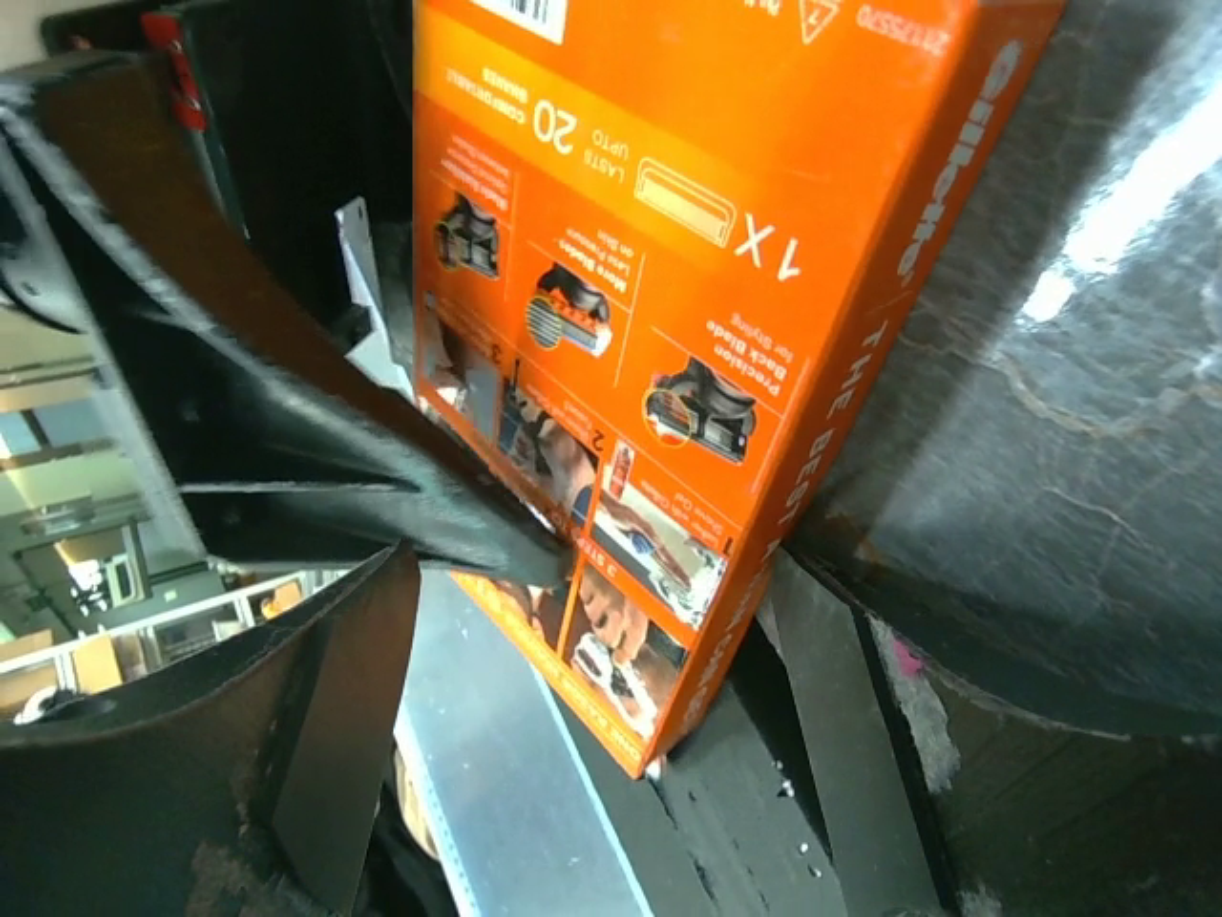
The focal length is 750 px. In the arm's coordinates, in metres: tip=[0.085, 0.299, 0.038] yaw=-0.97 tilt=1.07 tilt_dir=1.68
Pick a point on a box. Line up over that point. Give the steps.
Box: pixel (690, 205)
Where the gripper would land: (613, 558)
Gap right in the picture ≈ 0.021 m
Gap up in the picture ≈ 0.070 m
Picture right, in the arm's axes = (cos(yaw), sin(yaw)) = (cos(-0.97), sin(-0.97)) = (0.565, -0.825)
Picture up, in the arm's axes = (-sin(yaw), cos(yaw)) = (0.825, 0.565)
Move = gap right × picture right + gap up × picture up = 0.021 × (0.565, -0.825) + 0.070 × (0.825, 0.565) = (0.070, 0.022) m
Goal = tip + move = (0.085, 0.299) + (0.070, 0.022) = (0.155, 0.321) m
Distance to move = √(0.070² + 0.022²) = 0.073 m
Lined up to begin with (within 0.02 m)? 0.073 ≥ 0.02, so no
